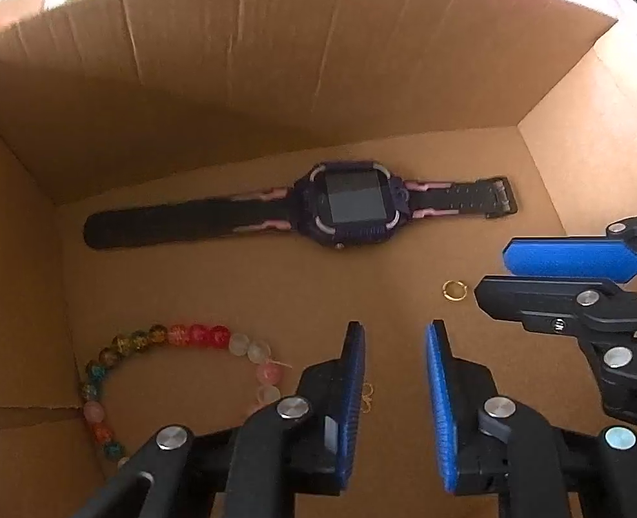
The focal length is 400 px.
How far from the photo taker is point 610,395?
67 millimetres

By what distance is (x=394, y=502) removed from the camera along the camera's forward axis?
6.24 inches

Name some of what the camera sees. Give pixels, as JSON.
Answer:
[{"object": "glint", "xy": [367, 396]}]

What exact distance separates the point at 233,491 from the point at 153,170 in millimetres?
164

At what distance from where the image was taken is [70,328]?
0.525 ft

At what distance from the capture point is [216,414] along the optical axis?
161mm

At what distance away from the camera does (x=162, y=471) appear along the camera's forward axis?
63mm

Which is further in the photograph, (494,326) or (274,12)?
(494,326)

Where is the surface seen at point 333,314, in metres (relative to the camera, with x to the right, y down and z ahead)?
(0.007, 0.025, 0.183)

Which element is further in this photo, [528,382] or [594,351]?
[528,382]

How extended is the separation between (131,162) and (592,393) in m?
0.282

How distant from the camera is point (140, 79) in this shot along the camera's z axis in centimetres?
12.9

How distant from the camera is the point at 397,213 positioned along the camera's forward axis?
188 mm

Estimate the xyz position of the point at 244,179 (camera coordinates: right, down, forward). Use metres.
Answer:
(-0.038, -0.039, 0.197)

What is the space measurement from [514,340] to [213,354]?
0.152m

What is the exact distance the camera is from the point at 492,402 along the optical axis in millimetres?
75

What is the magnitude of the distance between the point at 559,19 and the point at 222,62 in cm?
15.6
